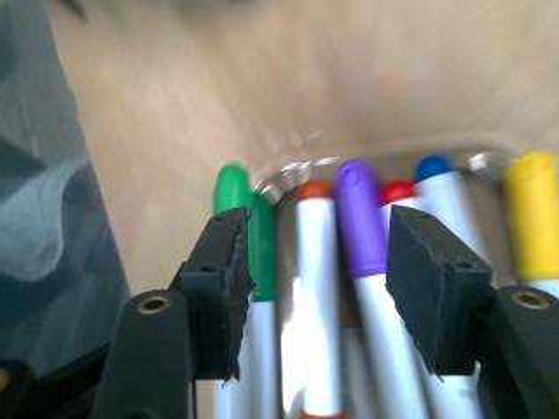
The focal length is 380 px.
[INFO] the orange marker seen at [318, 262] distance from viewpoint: 14.7cm.
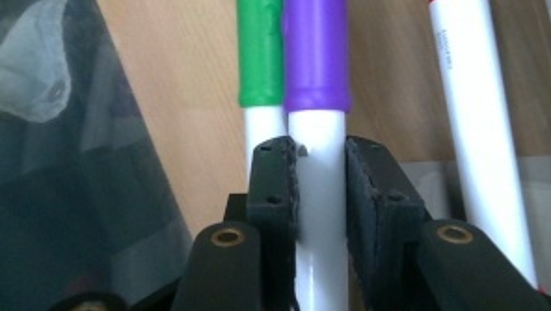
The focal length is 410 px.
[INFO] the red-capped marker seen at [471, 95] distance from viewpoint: 10.2cm.
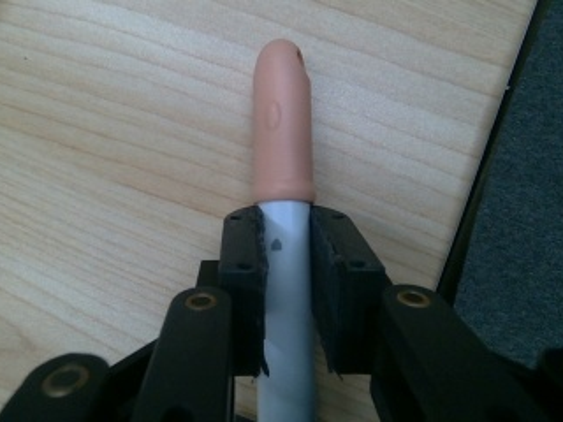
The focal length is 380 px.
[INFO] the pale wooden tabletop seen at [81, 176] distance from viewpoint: 11.2cm.
